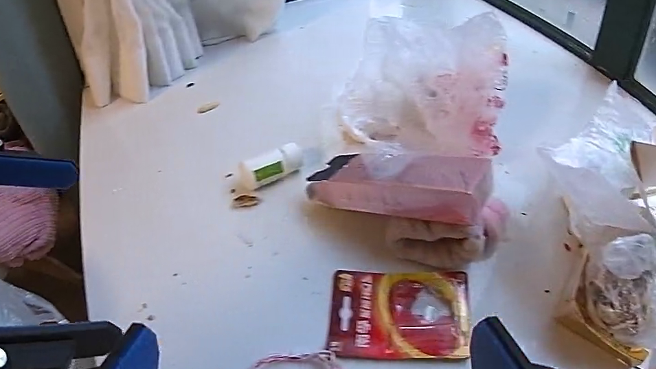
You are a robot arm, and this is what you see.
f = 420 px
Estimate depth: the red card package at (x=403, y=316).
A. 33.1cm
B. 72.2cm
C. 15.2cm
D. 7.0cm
A. 33.1cm
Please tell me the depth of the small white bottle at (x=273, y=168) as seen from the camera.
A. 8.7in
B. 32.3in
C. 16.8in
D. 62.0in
C. 16.8in
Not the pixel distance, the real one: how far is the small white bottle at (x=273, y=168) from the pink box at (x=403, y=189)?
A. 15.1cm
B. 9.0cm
A. 15.1cm
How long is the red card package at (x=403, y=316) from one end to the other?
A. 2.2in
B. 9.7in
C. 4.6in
C. 4.6in
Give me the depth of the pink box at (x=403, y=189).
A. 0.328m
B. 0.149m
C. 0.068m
A. 0.328m
